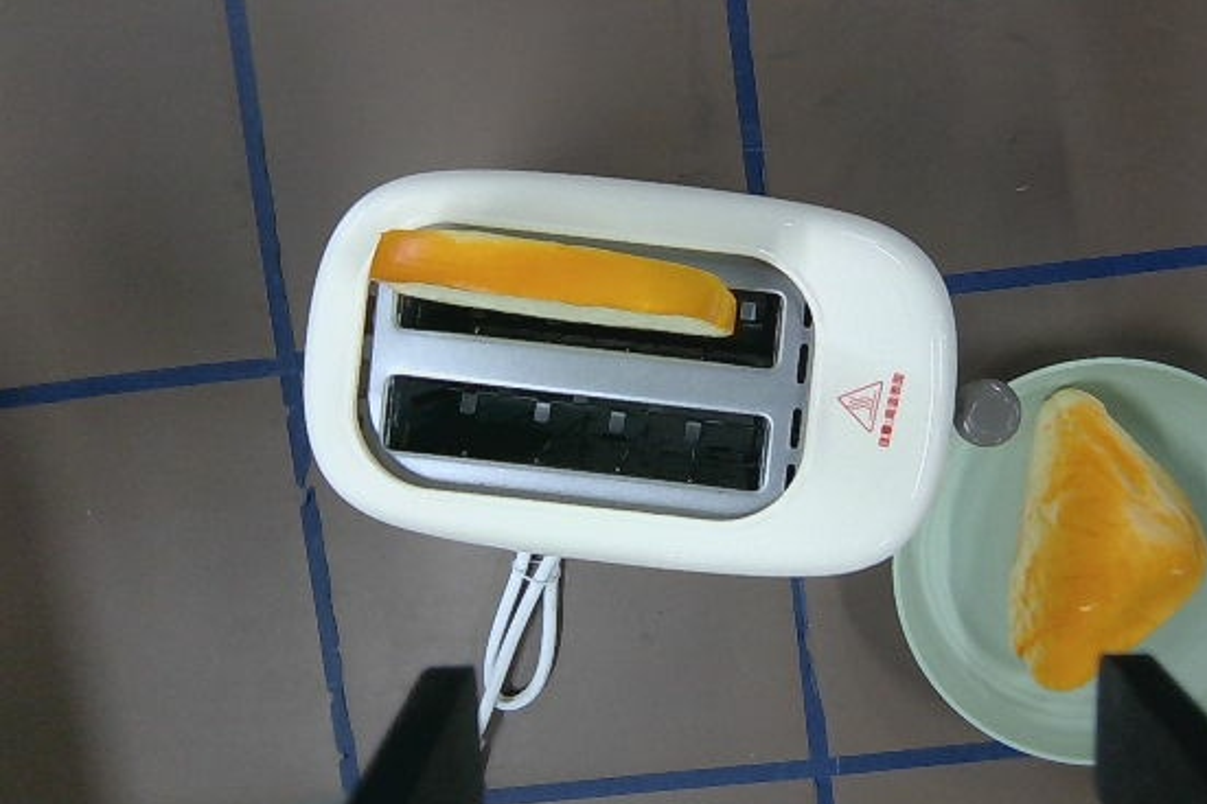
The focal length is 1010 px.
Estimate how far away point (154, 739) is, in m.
0.536
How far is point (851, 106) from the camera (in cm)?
49.2
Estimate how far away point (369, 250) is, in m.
0.340
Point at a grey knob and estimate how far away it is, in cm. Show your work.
Position in the image: (986, 415)
Edge pixels: (989, 380), (989, 445)
Span in the image = 445 - 380 = 65 px
Actual span ≈ 2.4 cm
Depth = focal length · actual span / span in the image = 1010 · 2.4 / 65 = 37.3 cm
